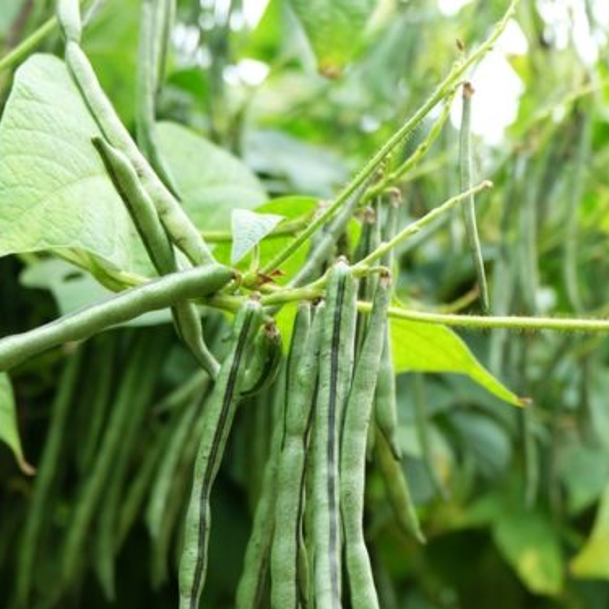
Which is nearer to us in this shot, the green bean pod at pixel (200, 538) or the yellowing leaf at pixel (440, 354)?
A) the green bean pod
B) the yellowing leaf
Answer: A)
